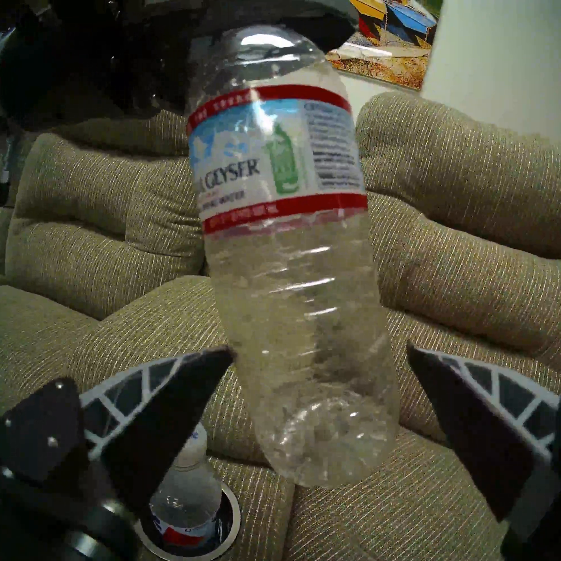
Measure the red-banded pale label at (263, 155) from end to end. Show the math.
Real size ≈ 5.6 cm
Endpoints: (191, 166), (355, 143)
Size in pixels = √((355 − 191)² + (166 − 143)²) = 166 px
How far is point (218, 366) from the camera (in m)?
0.098
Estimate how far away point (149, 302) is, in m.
0.421
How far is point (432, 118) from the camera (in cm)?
52.8
